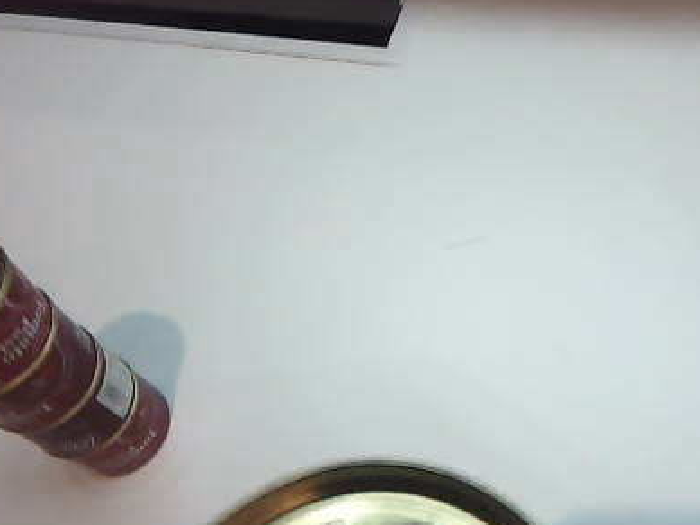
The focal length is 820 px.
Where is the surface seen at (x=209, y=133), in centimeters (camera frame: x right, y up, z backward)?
(-8.8, 8.1, -53.8)

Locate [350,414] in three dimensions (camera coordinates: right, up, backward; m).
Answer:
(0.000, -0.077, -0.413)

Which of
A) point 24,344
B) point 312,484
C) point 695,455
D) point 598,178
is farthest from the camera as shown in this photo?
point 598,178

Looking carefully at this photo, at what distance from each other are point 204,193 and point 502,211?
18.4 centimetres

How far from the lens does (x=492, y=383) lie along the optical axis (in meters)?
0.401

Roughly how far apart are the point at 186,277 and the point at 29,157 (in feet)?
0.524

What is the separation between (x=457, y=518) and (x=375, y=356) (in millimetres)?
332

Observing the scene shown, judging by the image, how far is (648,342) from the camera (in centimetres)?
39.0

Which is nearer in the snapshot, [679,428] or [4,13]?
[679,428]

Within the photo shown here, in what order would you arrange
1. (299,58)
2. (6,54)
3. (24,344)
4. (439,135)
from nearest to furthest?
(24,344) → (439,135) → (299,58) → (6,54)

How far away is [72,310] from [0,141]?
6.21 inches

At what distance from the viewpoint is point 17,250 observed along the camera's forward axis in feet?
1.730

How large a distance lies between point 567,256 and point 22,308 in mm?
259

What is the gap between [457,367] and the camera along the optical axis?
1.346 ft

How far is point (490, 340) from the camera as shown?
1.355 feet

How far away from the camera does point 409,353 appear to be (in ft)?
1.384

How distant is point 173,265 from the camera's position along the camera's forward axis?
1.614 ft

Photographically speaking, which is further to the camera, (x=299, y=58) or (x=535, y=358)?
(x=299, y=58)

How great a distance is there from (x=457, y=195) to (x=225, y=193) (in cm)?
14.3

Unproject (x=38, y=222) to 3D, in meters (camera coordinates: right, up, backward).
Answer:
(-0.190, 0.024, -0.536)

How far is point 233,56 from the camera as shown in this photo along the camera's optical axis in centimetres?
57.0

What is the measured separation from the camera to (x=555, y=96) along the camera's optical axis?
0.484 metres
